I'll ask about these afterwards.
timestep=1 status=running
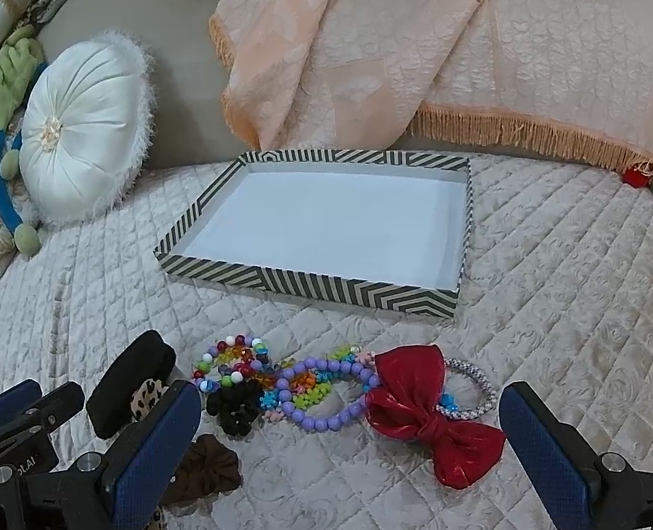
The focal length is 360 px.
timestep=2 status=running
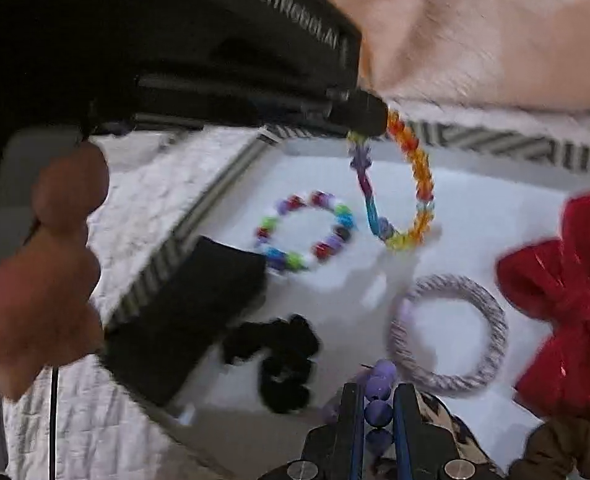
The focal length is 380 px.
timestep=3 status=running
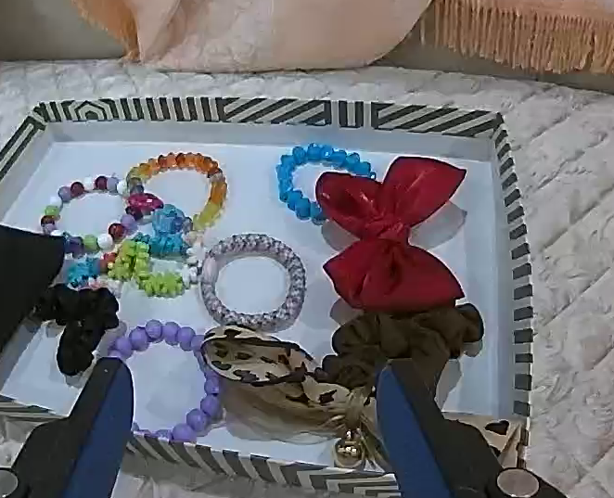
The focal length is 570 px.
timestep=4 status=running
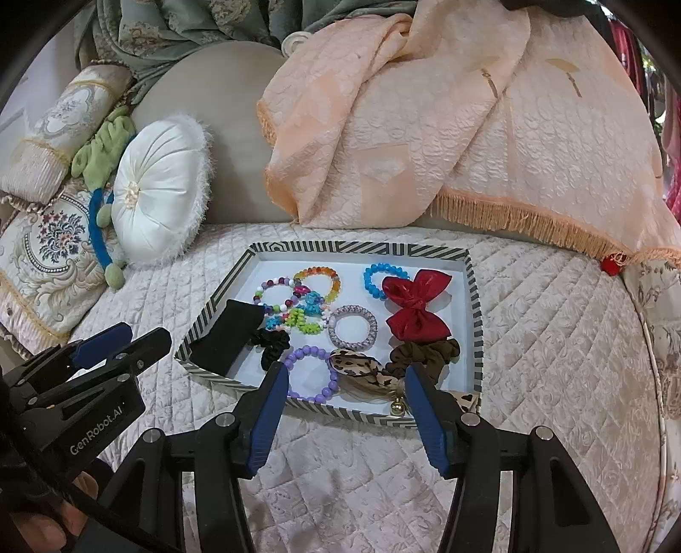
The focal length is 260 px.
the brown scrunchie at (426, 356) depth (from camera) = 0.227 metres
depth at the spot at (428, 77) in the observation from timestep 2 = 0.309 metres
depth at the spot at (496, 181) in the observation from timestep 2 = 0.212 metres
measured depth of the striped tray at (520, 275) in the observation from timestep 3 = 0.260 metres
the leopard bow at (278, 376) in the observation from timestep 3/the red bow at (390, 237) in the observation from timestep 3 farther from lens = the red bow
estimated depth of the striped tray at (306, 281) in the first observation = 0.314 metres
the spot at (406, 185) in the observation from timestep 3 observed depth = 0.304 metres
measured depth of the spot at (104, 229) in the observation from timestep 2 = 0.417 metres
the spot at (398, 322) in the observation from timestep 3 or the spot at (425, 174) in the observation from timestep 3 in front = the spot at (398, 322) in the observation from timestep 3
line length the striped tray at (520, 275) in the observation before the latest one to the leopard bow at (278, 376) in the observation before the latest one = 0.124 metres
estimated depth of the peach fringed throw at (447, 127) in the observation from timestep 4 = 0.284 metres
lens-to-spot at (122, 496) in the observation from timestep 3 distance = 0.228 metres
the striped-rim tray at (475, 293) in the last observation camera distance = 0.262 metres
